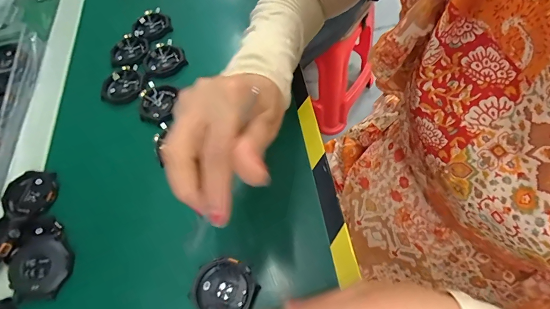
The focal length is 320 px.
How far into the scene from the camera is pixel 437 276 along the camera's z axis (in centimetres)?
34.5

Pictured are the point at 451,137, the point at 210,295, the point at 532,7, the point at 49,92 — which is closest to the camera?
the point at 532,7

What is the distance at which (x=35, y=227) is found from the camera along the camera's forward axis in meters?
0.304

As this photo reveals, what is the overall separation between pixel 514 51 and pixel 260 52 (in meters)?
0.174

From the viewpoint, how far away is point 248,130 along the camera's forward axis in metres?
0.190

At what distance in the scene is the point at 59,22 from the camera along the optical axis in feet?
1.557

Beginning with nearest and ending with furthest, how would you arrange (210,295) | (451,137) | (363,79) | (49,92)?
(451,137) < (210,295) < (49,92) < (363,79)

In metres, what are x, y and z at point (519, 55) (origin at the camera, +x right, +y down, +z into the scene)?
(0.140, -0.057, 0.185)

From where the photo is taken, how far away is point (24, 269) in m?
0.270

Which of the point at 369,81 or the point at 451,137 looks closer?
the point at 451,137

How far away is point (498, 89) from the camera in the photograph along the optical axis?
20.8cm

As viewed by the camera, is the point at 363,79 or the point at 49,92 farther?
the point at 363,79

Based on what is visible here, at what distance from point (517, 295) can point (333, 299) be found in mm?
235

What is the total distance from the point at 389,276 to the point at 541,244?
0.740 ft

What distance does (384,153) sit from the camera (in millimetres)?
405

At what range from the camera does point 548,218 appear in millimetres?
194

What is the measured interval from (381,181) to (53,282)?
1.152 feet

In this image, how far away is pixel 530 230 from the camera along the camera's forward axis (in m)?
0.202

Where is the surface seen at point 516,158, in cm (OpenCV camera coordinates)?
(15.9, 0.3, 21.2)

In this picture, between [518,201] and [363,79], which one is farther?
[363,79]

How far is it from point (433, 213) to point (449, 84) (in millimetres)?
167

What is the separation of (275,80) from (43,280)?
10.28 inches

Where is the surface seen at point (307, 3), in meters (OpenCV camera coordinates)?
(0.033, -0.151, 0.318)
